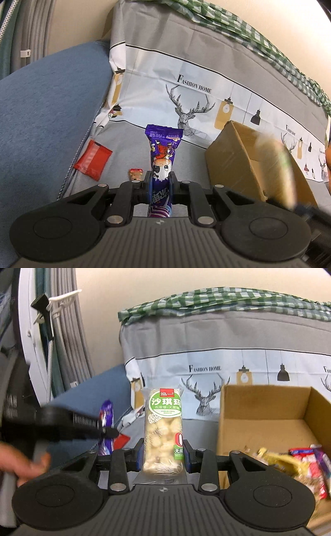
Query: Work out how far the purple packet at (106, 412) is from the camera's viewpoint. Tell me briefly.
Result: Roughly 24.6 centimetres from the viewpoint.
Query: closer to camera: the green label at (164, 424) or the green checked cloth at (207, 299)? Tell me briefly.
Result: The green label is closer.
Query: From where this photo was taken, how far away is the cardboard box at (264, 404)? Tell me briefly.
Result: 35.0 centimetres.
Query: closest to cam between the point at (150, 275) and the point at (171, 502)? Tell me briefly.
Result: The point at (171, 502), by the look of it.
Query: Which is closer to where the photo was taken from, the point at (104, 364) or the point at (39, 435)? Tell me briefly.
Result: Going with the point at (39, 435).
Query: From the camera, how far is the point at (76, 468)? Tell me briefly.
Result: The depth is 7.1 centimetres.
